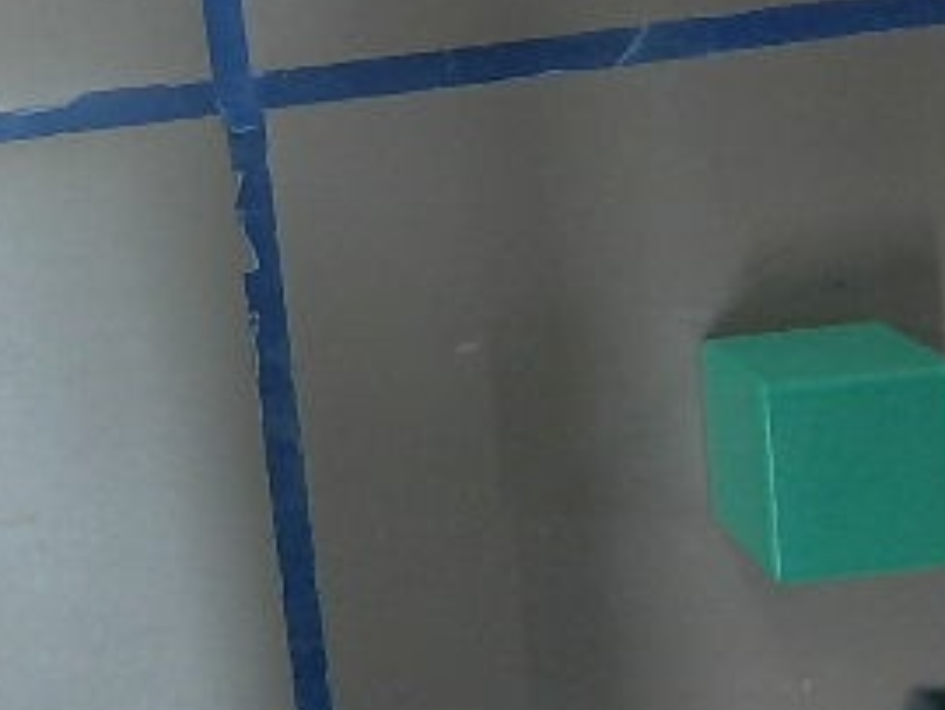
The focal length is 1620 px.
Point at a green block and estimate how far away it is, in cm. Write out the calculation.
Position in the image: (838, 424)
Edge pixels: (825, 330), (850, 574)
Span in the image = √((850 - 825)² + (574 - 330)²) = 245 px
Physical span ≈ 6.2 cm
Depth = focal length × physical span / span in the image = 1620 × 6.2 / 245 = 41.0 cm
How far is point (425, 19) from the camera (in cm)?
42.3
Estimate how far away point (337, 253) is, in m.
0.429
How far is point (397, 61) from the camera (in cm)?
42.4
